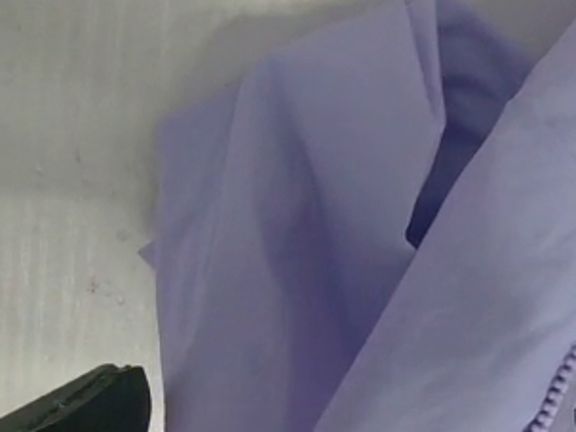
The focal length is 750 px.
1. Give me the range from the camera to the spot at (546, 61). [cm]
16.7 centimetres
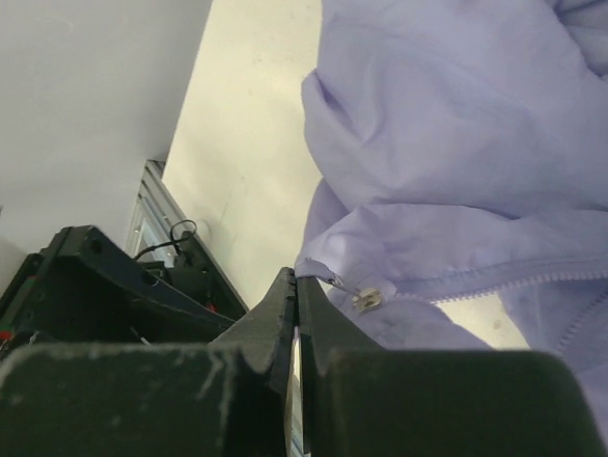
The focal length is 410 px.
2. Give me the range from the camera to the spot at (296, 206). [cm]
43.1 centimetres
